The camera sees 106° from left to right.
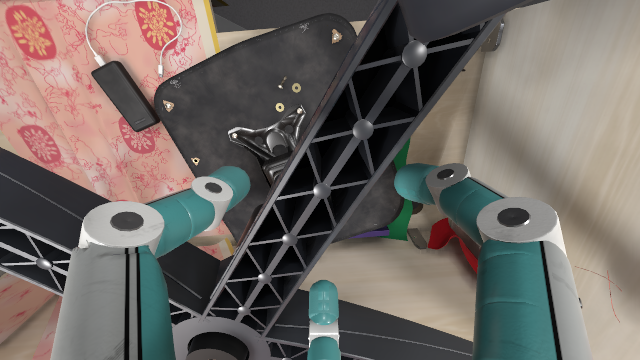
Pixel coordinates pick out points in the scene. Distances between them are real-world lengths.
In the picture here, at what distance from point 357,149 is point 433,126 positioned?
1.824ft

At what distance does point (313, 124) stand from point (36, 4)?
2.509ft

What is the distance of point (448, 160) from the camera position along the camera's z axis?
670mm

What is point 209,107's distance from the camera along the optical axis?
1.688ft

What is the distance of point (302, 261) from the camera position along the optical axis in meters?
0.16

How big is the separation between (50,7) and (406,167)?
0.78 metres

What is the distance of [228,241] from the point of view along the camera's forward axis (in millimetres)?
764

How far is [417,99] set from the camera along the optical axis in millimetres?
102

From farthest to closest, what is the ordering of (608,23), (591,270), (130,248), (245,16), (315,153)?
(245,16) → (591,270) → (608,23) → (315,153) → (130,248)

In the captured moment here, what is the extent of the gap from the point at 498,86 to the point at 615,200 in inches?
11.76

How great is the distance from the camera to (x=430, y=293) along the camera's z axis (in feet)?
1.85

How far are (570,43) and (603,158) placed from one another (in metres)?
0.18

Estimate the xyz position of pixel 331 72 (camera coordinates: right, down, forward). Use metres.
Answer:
(0.023, -0.218, 0.492)

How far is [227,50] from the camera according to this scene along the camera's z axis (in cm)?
47.1

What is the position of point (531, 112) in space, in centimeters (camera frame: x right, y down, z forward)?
(38.9, -12.4, 44.5)

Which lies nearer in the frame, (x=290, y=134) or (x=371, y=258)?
(x=290, y=134)

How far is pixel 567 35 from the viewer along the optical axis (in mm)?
372

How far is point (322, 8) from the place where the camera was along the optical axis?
1.13 meters

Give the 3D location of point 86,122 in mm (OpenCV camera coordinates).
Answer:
(-575, -142, 597)

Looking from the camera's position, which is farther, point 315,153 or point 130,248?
point 315,153

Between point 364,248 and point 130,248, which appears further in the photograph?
point 364,248

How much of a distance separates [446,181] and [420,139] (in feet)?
1.97

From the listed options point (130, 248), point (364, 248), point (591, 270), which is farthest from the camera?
point (364, 248)
